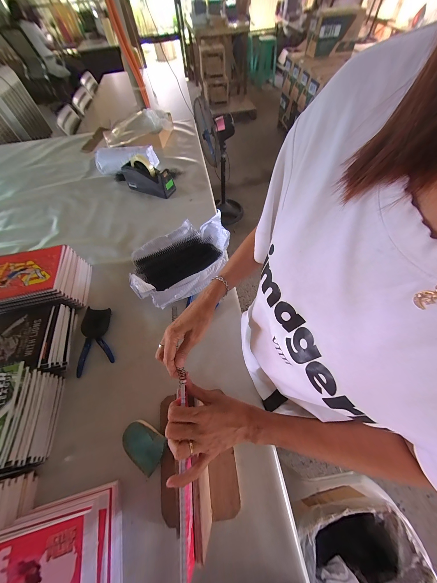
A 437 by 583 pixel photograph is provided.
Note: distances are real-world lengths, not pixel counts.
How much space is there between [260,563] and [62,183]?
126.7 cm

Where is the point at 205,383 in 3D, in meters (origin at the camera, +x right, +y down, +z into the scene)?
(-0.029, 0.208, 0.442)

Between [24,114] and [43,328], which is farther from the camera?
[24,114]

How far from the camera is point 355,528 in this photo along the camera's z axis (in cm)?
42.6

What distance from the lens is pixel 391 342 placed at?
6.41 inches

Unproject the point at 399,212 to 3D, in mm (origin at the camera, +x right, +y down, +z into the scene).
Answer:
(129, -56, 140)

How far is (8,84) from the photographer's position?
1290 millimetres

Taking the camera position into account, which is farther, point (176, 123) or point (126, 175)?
point (176, 123)

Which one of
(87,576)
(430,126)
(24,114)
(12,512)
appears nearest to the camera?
(430,126)

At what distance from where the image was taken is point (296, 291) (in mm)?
231

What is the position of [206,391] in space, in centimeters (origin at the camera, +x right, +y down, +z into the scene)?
(-1.9, 16.5, 32.4)

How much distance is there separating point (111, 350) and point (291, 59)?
2644 mm

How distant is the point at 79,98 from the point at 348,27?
2.04 metres

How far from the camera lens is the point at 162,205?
76.7 cm

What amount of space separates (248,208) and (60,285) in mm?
1590

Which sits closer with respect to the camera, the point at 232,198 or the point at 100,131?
the point at 100,131

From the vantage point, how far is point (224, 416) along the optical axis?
0.29 metres

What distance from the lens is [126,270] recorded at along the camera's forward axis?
60.7 centimetres

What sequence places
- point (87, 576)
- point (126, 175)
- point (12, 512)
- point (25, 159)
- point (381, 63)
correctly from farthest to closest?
1. point (25, 159)
2. point (126, 175)
3. point (12, 512)
4. point (87, 576)
5. point (381, 63)

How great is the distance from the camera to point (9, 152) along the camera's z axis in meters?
1.04

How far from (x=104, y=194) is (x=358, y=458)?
3.445 ft

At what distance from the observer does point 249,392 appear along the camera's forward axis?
42.8 cm

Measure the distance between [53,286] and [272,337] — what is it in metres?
0.51
